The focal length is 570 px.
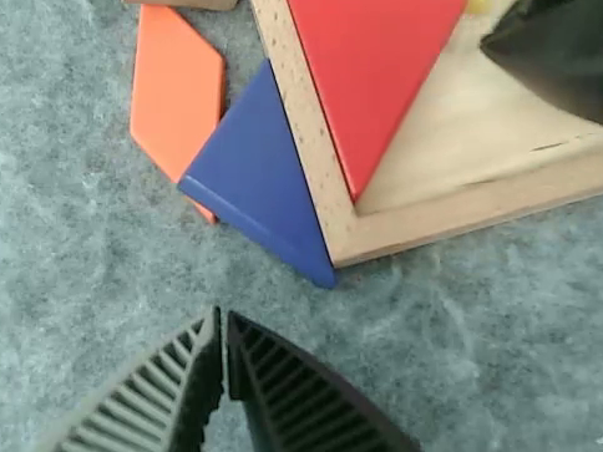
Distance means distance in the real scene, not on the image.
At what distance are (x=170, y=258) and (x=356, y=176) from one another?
0.050 meters

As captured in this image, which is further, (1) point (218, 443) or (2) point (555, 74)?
(1) point (218, 443)

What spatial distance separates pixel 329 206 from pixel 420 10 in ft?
0.182

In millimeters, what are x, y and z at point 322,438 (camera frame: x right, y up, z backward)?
(3, -33, -87)

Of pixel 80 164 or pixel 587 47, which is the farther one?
pixel 80 164

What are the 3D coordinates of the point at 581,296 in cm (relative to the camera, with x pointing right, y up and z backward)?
(6.6, -1.7, -13.8)

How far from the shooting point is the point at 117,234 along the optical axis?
0.460 feet

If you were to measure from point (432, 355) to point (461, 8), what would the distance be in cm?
8.6

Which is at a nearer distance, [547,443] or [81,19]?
[547,443]

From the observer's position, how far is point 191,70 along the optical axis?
15.0 cm

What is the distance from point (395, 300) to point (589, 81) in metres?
0.062

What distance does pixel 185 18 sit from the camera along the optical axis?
0.511 feet

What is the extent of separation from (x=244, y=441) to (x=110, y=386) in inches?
1.83

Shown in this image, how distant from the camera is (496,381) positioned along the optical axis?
13.4 centimetres

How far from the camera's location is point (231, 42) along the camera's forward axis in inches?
6.04

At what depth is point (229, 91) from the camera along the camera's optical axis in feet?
0.494

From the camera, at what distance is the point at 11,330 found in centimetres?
13.5

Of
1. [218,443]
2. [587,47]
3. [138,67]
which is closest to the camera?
[587,47]

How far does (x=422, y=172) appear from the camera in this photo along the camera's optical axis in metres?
0.141

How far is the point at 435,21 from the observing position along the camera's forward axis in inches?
5.73

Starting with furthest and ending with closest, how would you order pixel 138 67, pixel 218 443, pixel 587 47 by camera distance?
1. pixel 138 67
2. pixel 218 443
3. pixel 587 47

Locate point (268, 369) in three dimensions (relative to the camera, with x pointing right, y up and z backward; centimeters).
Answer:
(-0.6, -2.7, -10.6)

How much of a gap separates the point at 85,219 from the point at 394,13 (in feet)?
0.306
